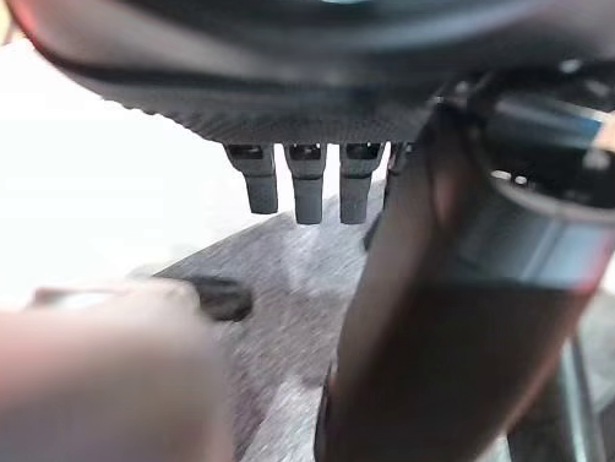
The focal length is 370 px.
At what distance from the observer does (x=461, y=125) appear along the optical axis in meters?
0.06

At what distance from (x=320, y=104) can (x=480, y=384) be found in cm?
6.1

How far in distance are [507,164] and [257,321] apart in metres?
0.60

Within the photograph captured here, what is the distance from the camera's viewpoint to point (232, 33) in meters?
0.05

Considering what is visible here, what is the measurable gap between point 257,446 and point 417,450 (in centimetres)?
58.9

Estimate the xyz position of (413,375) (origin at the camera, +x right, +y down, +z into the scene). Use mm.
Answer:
(23, 31, 78)

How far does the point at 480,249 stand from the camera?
0.06 meters

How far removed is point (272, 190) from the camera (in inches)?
6.15

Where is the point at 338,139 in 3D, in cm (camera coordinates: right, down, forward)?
(0.7, -2.0, 8.1)

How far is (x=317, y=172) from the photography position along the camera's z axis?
153mm

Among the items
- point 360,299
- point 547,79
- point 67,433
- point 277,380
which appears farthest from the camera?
point 277,380

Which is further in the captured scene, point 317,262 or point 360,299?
point 317,262

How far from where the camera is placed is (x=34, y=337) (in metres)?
0.14

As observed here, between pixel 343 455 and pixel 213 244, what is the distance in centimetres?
55.2

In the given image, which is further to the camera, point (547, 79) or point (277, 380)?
point (277, 380)

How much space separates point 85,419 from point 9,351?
0.110 ft

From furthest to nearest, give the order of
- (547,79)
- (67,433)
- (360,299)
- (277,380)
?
1. (277,380)
2. (67,433)
3. (360,299)
4. (547,79)

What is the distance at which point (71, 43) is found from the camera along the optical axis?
0.06 metres

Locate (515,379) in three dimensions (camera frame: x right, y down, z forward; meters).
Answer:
(0.038, 0.027, 0.065)

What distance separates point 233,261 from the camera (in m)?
0.64

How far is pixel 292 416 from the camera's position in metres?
0.61

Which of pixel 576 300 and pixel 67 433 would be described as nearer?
pixel 576 300

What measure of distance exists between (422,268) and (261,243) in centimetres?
59.6
